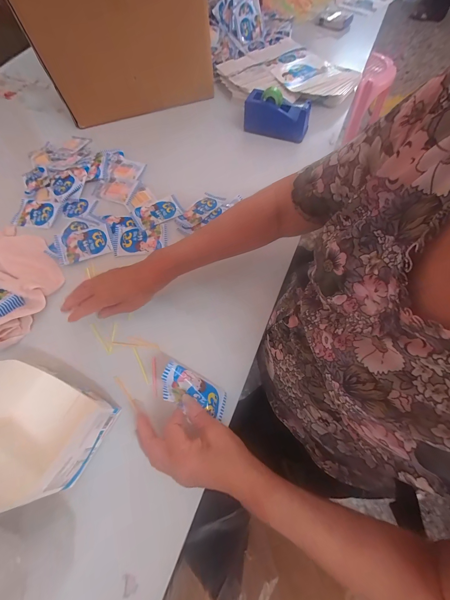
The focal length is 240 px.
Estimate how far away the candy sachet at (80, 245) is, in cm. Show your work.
Endpoints: (50, 250), (107, 232)
Actual size ≈ 11.6 cm
Apparent size = √((107 - 50)² + (250 - 232)²) = 60 px
Distance = focal length · actual size / apparent size = 240 · 11.6 / 60 = 46.4 cm
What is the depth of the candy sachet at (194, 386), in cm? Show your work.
Endpoints: (161, 377), (226, 401)
Actual size ≈ 9.2 cm
Apparent size = √((226 - 161)² + (401 - 377)²) = 69 px
Distance = focal length · actual size / apparent size = 240 · 9.2 / 69 = 32.0 cm
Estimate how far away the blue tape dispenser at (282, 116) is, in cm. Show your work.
Endpoints: (244, 109), (308, 123)
Actual size ≈ 15.7 cm
Apparent size = √((308 - 244)² + (123 - 109)²) = 66 px
Distance = focal length · actual size / apparent size = 240 · 15.7 / 66 = 57.1 cm
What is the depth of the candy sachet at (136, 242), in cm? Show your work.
Endpoints: (112, 242), (166, 238)
Actual size ≈ 10.7 cm
Apparent size = √((166 - 112)² + (242 - 238)²) = 54 px
Distance = focal length · actual size / apparent size = 240 · 10.7 / 54 = 47.6 cm
